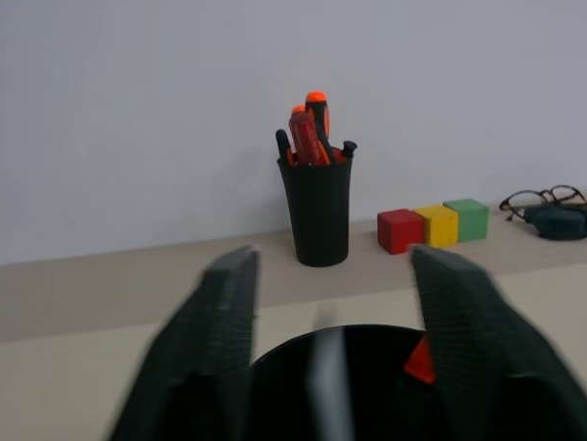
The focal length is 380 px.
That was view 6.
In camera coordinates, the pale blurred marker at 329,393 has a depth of 143 mm.
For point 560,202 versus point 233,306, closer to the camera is point 233,306.
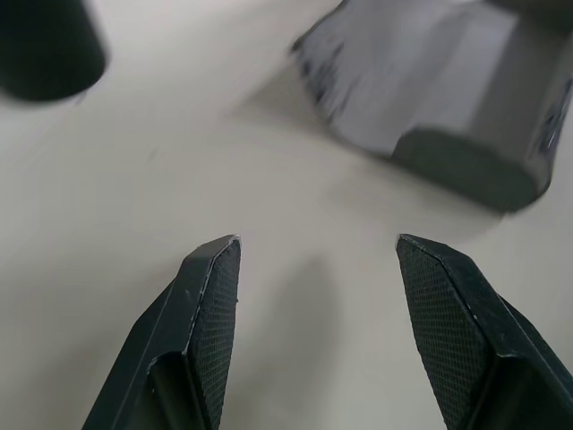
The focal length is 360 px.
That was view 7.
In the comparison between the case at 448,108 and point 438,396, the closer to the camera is point 438,396.
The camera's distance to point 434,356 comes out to 77 mm.
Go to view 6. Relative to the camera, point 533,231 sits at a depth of 484 mm.
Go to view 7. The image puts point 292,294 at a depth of 121 mm.
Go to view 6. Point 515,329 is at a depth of 64 mm.
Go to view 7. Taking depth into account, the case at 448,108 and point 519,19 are 91 mm apart.
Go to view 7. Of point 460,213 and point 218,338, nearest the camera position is point 218,338.
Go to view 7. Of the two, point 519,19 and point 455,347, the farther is point 519,19.
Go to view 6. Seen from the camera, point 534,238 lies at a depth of 463 mm.
